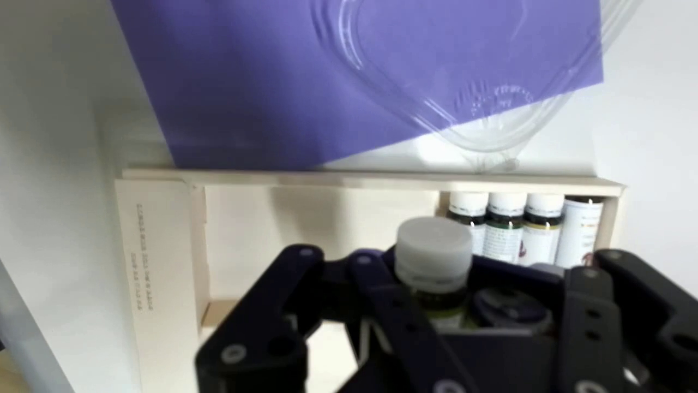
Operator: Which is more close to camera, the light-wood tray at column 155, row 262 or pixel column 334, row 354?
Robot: Pixel column 334, row 354.
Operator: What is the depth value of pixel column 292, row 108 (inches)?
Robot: ~9.0 inches.
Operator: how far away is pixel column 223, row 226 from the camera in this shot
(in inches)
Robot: ~9.5 inches.
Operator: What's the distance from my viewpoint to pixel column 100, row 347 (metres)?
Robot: ~0.259 metres.
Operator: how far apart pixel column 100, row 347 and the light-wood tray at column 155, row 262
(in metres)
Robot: ~0.095 metres.
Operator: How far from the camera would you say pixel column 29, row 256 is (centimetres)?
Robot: ~23.9 centimetres.
